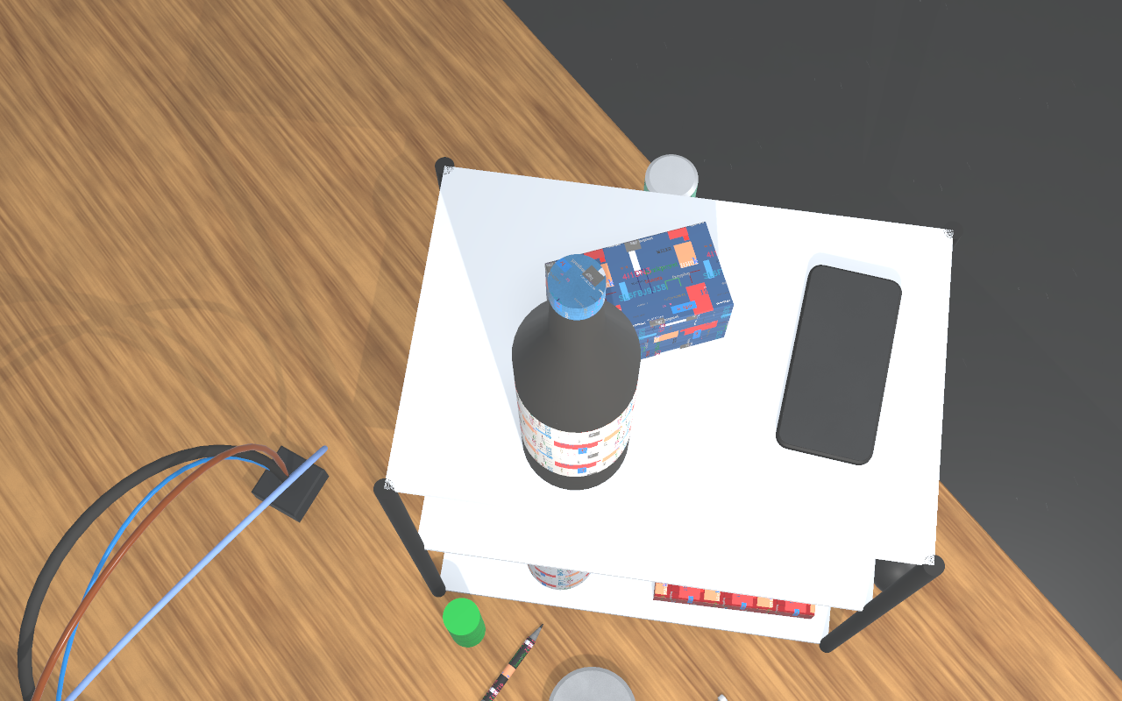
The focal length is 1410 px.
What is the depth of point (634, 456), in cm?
99.9
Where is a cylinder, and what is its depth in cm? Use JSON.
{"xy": [464, 622], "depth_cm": 130.3}
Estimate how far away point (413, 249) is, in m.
1.522
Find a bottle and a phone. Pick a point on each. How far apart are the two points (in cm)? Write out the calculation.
Bottle: at (576, 378), depth ≈ 79.1 cm
Phone: at (839, 365), depth ≈ 101.1 cm
Gap in the image plane ≈ 19.1 cm
Depth gap = 101.1 − 79.1 = 22.0 cm
Distance = √(gap in the image plane² + depth gap²) = √(19.1² + 22.0²) = 29.1 cm
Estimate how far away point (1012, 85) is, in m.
2.565
